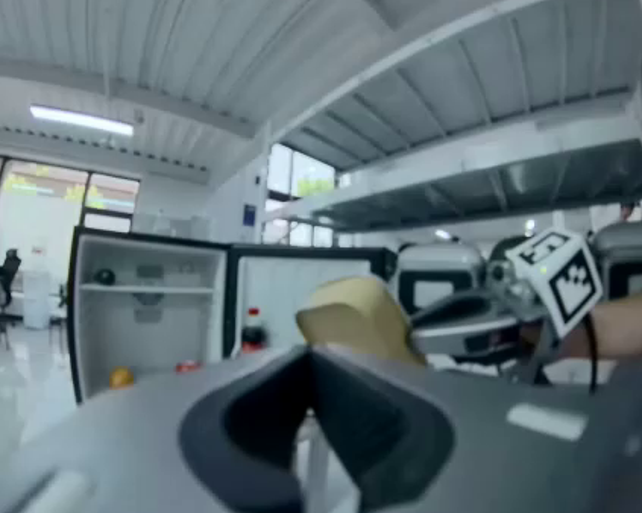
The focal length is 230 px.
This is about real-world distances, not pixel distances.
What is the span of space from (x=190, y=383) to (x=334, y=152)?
1357 mm

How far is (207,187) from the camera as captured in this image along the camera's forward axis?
3.948 meters

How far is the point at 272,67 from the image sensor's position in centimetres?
161.5

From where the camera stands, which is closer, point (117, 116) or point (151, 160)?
point (117, 116)

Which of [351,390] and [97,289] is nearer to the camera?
[351,390]

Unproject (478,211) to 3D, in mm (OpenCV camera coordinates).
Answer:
(659, -173, 845)

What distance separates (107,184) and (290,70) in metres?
3.568

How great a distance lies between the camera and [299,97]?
6.238 feet

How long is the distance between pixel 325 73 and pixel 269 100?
29.92 inches

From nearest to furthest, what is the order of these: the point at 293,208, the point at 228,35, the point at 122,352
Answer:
the point at 122,352 < the point at 293,208 < the point at 228,35

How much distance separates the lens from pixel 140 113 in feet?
6.493

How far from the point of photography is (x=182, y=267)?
0.713 metres

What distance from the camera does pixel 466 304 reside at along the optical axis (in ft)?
0.758

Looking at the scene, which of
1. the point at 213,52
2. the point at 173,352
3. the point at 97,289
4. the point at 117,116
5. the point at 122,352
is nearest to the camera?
the point at 97,289

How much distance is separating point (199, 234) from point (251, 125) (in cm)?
197.9

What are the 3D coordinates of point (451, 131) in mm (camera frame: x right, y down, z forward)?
(668, -612, 972)

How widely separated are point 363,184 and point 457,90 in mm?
589

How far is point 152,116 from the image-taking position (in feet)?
6.850

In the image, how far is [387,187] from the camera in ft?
1.946

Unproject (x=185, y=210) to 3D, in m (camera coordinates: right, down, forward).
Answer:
(-2.459, -0.811, 3.705)

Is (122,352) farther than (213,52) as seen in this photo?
No

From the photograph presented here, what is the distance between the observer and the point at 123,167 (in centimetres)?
288.5
